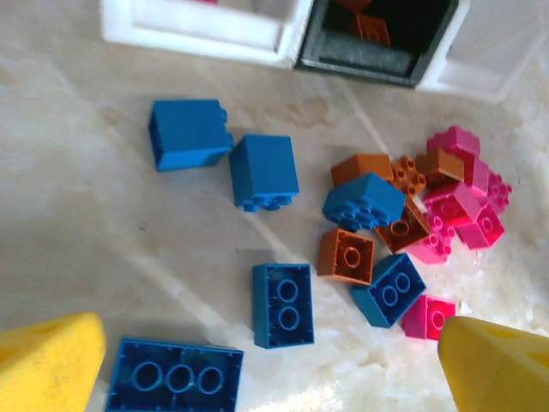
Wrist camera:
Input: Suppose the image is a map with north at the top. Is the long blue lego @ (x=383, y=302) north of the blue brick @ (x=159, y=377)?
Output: yes
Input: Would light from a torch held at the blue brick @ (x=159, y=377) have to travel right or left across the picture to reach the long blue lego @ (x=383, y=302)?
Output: right
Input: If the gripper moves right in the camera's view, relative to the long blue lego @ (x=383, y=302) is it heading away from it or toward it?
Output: toward it
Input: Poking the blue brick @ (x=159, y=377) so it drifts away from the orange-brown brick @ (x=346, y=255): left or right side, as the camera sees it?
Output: right
